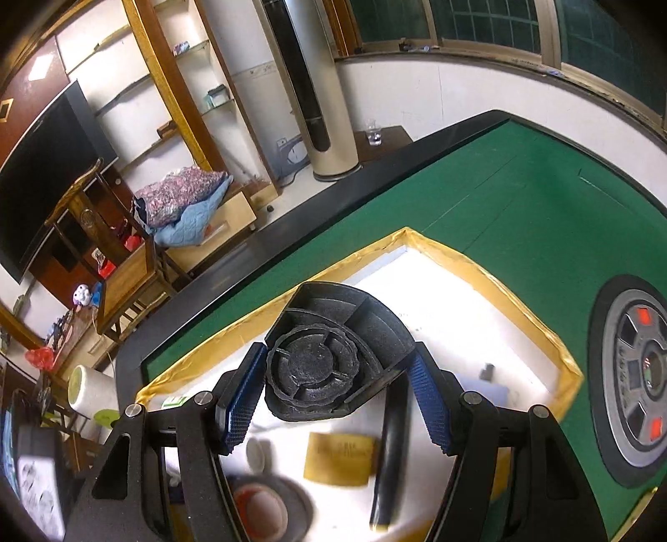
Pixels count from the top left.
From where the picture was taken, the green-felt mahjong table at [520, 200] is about 9.5in away.
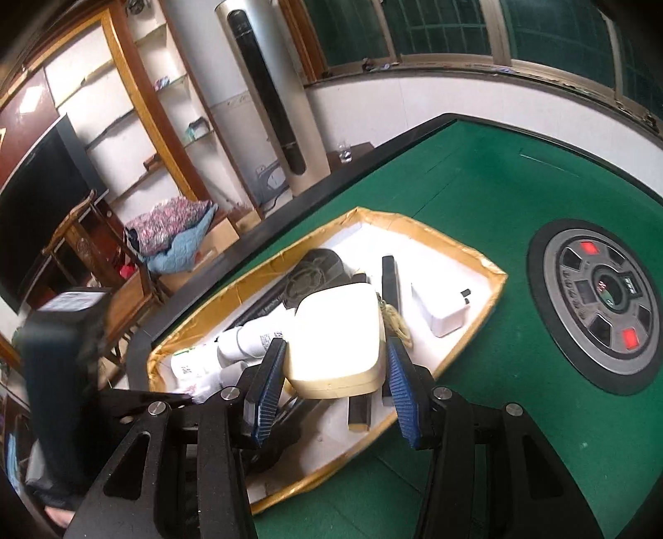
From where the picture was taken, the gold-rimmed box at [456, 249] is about 7.3in away.
